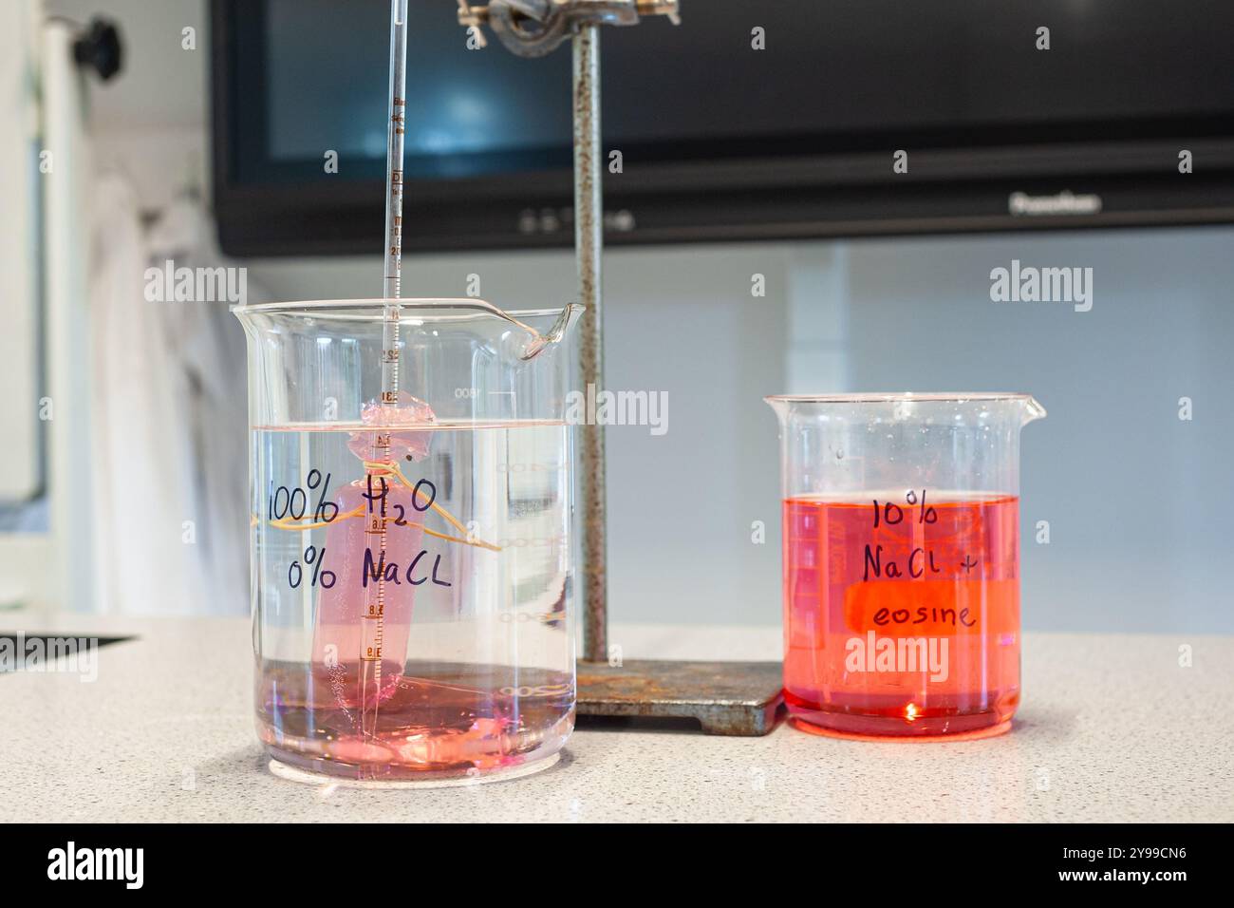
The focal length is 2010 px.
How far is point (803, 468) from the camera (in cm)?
70.7
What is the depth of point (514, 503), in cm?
63.8
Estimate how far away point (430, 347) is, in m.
0.628
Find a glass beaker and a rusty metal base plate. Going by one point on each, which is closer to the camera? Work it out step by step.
Glass beaker: at (411, 537), depth ≈ 62.2 cm
Rusty metal base plate: at (686, 692), depth ≈ 71.2 cm
Depths: 62.2 < 71.2
Closer: glass beaker
